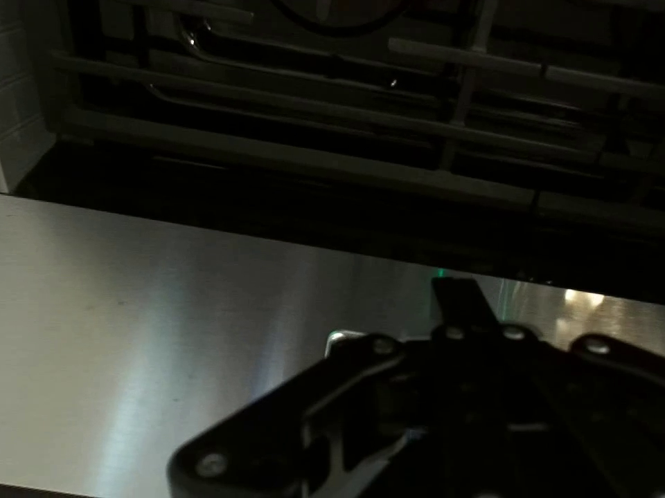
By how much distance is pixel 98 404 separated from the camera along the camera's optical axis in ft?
0.77

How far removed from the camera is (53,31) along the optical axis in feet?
1.16

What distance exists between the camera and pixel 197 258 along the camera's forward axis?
305 mm

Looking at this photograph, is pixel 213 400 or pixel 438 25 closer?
pixel 213 400

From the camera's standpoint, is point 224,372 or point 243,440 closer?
point 243,440

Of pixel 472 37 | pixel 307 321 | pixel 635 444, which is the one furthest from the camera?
pixel 472 37

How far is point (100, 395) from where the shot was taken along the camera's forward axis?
239mm

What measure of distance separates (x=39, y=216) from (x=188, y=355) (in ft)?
0.45

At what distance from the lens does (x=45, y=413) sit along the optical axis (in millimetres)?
231

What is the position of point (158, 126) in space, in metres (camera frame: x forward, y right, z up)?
(0.385, -0.128, 0.091)

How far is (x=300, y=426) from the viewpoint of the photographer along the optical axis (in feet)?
0.31

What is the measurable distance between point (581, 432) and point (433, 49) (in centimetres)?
28.8

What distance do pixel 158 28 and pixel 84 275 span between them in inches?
7.49

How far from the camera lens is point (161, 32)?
0.37 m

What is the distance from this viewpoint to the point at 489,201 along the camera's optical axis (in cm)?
38.2

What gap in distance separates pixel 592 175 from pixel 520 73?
102mm

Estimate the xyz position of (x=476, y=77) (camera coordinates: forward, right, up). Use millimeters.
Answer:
(339, 97, 116)

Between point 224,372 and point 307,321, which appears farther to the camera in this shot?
point 307,321

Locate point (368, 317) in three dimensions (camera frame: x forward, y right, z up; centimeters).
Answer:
(28.5, 2.1, -3.8)

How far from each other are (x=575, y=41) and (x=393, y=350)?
0.29 metres

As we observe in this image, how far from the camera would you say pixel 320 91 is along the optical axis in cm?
37.4

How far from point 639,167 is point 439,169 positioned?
0.14m

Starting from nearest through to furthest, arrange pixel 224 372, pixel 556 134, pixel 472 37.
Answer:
pixel 224 372 < pixel 472 37 < pixel 556 134
